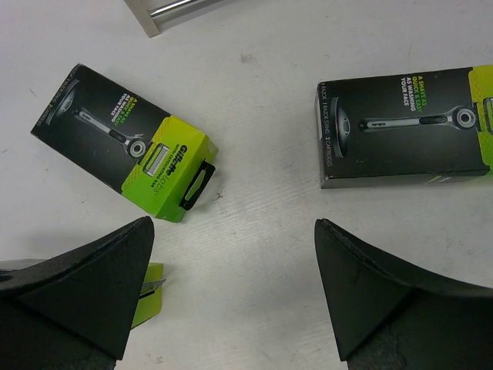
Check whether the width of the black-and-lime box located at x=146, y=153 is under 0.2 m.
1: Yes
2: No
1
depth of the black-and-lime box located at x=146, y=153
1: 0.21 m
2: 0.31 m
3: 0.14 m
2
